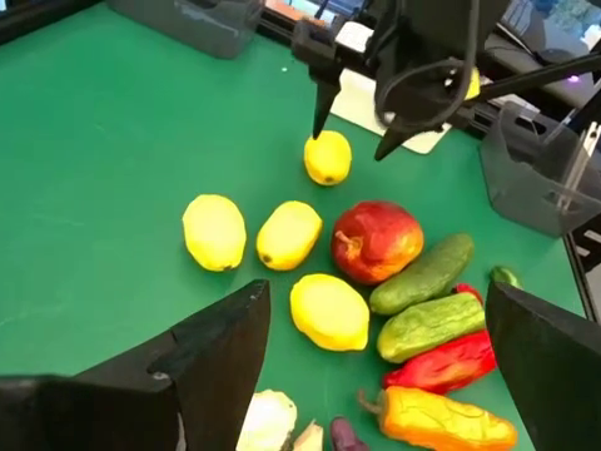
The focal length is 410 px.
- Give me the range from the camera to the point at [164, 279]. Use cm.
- ~32.5 cm.
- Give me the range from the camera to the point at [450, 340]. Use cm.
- ~32.3 cm.
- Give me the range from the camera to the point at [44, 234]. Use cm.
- ~32.0 cm.
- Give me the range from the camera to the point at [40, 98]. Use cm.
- ~41.3 cm.
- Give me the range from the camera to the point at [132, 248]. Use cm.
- ~33.5 cm.
